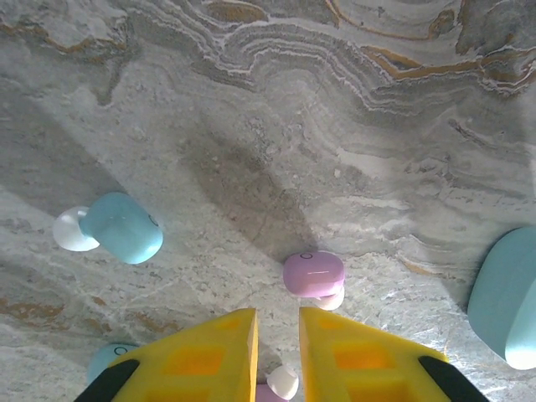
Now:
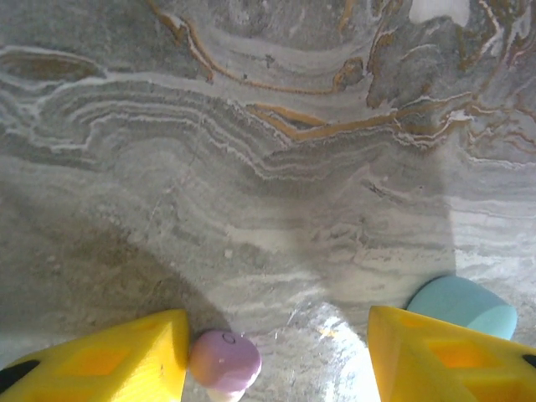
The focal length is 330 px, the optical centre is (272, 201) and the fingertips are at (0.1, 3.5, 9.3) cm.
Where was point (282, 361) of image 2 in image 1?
[371, 287]
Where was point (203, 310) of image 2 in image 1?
[313, 222]
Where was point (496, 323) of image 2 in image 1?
out of view
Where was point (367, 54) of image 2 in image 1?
[458, 7]
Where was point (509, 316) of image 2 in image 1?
out of view
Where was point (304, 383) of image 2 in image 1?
[388, 316]
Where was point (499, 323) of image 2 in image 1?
out of view
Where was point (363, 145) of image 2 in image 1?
[451, 87]
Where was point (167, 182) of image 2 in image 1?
[299, 106]
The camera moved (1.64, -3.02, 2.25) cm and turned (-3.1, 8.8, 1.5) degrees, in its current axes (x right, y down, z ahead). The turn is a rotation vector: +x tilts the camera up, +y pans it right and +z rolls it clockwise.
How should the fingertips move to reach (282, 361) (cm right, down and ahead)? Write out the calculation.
Match in image 1: (371, 287)
Lens distortion: small
Without the rotation = (371, 287) rotated by (3.1, -8.8, -1.5) degrees = (319, 264)
Parallax in y = 264 − 361 = -97 px
Pixels from centre = 264 − 201 = 63 px
Depth = (focal length × move down − pixels from centre × move ahead) ÷ parallax = (330 × (-3.02) − 63 × 2.25) ÷ (-97) = (-996.6 − 141.75) ÷ (-97) = -1138.35 ÷ (-97) = 11.7 cm
Right of the camera = (x − centre x) × depth ÷ focal length = (282 − 272) × 11.7 ÷ 330 = 0.4 cm
Down from the camera = (y − centre y) × depth ÷ focal length = (361 − 201) × 11.7 ÷ 330 = 5.7 cm
From the fingertips = (right, down, depth) − fingertips = (0.4, 5.7, 11.7) − (0.1, 3.5, 9.3) = (0.3, 2.2, 2.4) cm
Would the fingertips close on that exact spot? no
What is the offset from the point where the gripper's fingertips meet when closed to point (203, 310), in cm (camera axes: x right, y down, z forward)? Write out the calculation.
Match in image 1: (313, 222)
Lens distortion: small
Without the rotation = (313, 222) rotated by (3.1, -8.8, -1.5) degrees = (262, 204)
Parallax in y = 204 − 310 = -106 px
Pixels from centre = 204 − 201 = 3 px
Depth = (focal length × move down − pixels from centre × move ahead) ÷ parallax = (330 × (-3.02) − 3 × 2.25) ÷ (-106) = (-996.6 − 6.75) ÷ (-106) = -1003.35 ÷ (-106) = 9.5 cm
Right of the camera = (x − centre x) × depth ÷ focal length = (203 − 272) × 9.5 ÷ 330 = -2.0 cm
Down from the camera = (y − centre y) × depth ÷ focal length = (310 − 201) × 9.5 ÷ 330 = 3.1 cm
From the fingertips = (right, down, depth) − fingertips = (-2.0, 3.1, 9.5) − (0.1, 3.5, 9.3) = (-2.1, -0.4, 0.2) cm
Would the fingertips close on that exact spot? maybe
